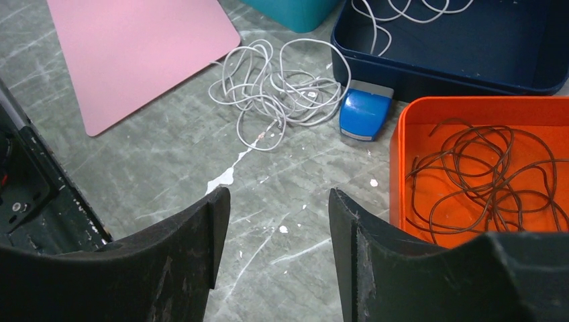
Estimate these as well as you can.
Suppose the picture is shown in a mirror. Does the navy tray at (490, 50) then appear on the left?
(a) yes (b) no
a
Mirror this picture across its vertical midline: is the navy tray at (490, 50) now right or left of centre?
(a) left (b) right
a
